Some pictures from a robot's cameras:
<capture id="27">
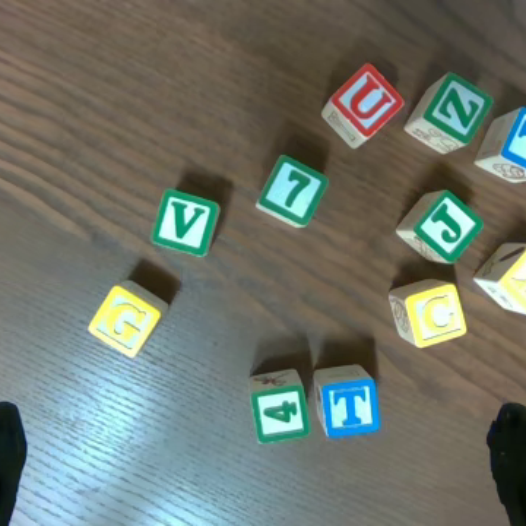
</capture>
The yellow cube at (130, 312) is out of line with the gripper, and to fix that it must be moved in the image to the right.
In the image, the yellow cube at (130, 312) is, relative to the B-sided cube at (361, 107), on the left.
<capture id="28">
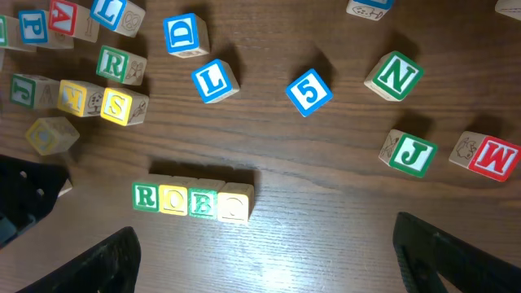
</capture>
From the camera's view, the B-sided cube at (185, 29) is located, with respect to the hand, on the left.
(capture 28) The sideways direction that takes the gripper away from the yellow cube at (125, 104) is right.
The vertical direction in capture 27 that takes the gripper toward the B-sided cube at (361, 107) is up.
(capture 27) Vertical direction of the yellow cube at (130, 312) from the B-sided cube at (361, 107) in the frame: down
